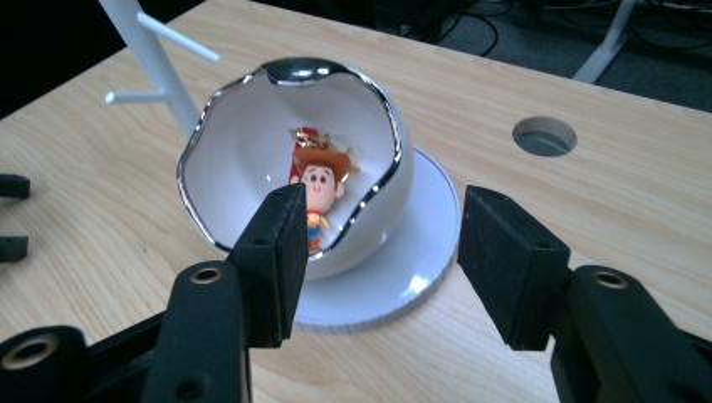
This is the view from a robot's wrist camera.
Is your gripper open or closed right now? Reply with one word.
Open

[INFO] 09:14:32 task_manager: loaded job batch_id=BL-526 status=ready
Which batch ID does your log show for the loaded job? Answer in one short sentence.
The batch ID is BL-526.

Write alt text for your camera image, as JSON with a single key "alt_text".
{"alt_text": "A small cowboy figure keychain inside a white, silver-rimmed bowl on a wooden desk, seen between two black gripper jaws."}

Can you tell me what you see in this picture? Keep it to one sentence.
My black gripper jaws are in front of a white bowl with a shiny silver rim, which holds a small cowboy figure keychain and sits on a round white base on a light wooden desk.

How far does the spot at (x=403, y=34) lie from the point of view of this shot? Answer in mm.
Approximately 1575 millimetres.

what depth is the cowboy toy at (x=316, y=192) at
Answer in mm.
The camera is 239 millimetres from the cowboy toy at (x=316, y=192).

